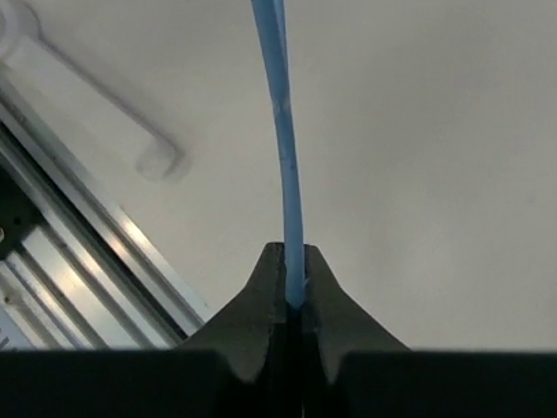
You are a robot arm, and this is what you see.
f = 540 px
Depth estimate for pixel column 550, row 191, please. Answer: 14.7 in from the camera.
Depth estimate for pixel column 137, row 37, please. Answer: 16.7 in from the camera.
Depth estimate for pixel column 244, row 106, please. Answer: 16.2 in from the camera.
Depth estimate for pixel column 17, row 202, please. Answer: 17.3 in from the camera.
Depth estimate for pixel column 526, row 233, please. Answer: 14.8 in from the camera.
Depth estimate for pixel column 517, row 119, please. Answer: 14.8 in from the camera.
